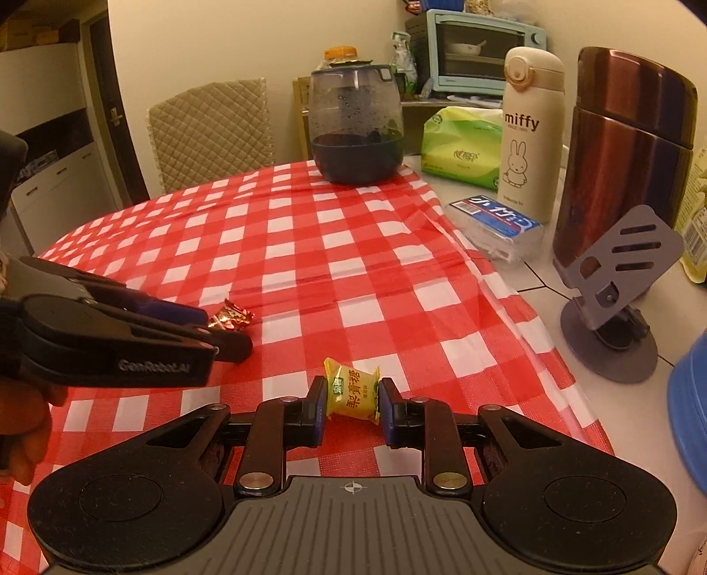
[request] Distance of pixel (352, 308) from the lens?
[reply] From the viewpoint of this photo, pixel (352, 308) is 23.4 centimetres away.
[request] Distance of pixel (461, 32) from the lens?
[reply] From the viewpoint of this photo, pixel (461, 32) is 75.0 centimetres away.
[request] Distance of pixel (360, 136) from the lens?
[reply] From the viewpoint of this photo, pixel (360, 136) is 36.9 centimetres away.
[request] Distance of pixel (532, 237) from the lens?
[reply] From the viewpoint of this photo, pixel (532, 237) is 25.6 centimetres away.
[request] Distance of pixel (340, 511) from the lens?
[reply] From the viewpoint of this photo, pixel (340, 511) is 4.9 centimetres away.
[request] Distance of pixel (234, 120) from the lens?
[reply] From the viewpoint of this photo, pixel (234, 120) is 93.2 centimetres away.
